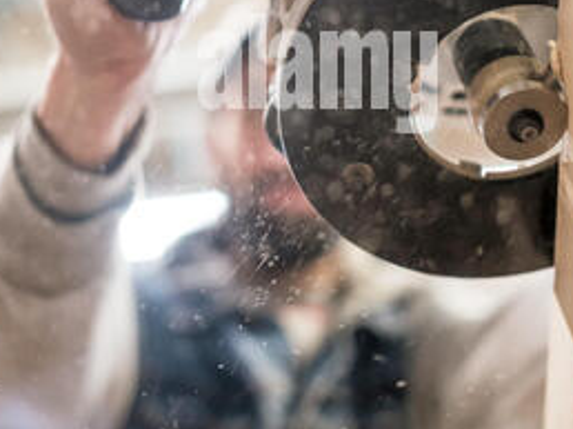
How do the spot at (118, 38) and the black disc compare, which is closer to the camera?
the black disc

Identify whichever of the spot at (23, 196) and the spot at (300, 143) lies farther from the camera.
the spot at (23, 196)

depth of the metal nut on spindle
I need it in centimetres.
44.0 centimeters

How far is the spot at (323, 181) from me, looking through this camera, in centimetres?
48.6 centimeters

